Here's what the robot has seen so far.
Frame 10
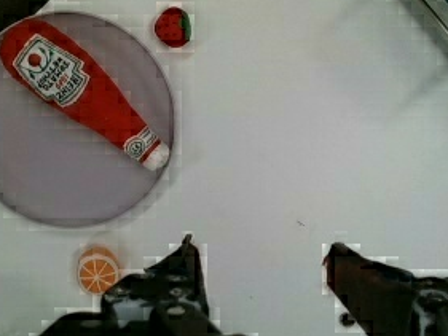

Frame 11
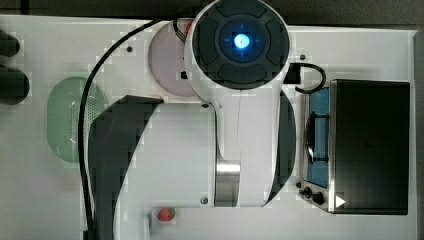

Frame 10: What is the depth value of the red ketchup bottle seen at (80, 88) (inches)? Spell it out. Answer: eighteen inches
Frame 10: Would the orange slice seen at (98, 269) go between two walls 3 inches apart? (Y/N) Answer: Y
